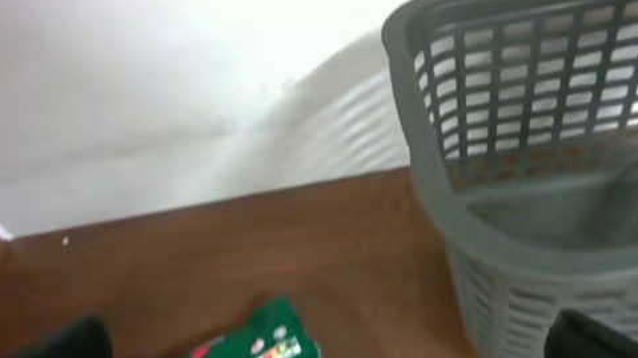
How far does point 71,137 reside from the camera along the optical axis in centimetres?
58.1

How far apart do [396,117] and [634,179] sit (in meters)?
0.29

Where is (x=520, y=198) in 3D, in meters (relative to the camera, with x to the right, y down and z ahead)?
(0.245, 0.024, 0.513)

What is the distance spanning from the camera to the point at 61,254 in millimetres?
666

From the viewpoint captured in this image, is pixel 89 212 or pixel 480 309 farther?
pixel 89 212

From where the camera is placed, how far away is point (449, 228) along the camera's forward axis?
208 millimetres

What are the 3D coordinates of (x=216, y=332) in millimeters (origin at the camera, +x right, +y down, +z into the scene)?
(-121, 182, 515)

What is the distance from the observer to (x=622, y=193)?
484 mm

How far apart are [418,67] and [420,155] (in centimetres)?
17.7

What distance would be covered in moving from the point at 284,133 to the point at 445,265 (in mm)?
269

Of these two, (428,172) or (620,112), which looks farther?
(620,112)

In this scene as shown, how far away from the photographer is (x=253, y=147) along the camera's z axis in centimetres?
60.2

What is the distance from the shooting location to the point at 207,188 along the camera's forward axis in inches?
25.80

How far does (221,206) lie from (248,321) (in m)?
0.23

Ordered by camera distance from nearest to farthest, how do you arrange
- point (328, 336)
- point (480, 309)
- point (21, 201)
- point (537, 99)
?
point (480, 309)
point (537, 99)
point (328, 336)
point (21, 201)

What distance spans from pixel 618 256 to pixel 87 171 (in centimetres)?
63.8

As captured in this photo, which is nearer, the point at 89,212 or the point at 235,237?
the point at 235,237

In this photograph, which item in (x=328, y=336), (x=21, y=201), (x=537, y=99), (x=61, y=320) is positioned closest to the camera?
(x=537, y=99)

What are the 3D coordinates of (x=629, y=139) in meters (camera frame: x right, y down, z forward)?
(0.346, -0.045, 0.463)

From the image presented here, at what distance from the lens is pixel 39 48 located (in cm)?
49.4

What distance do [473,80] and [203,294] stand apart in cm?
41.1

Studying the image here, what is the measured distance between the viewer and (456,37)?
39.3 cm

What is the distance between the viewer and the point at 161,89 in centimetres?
53.6
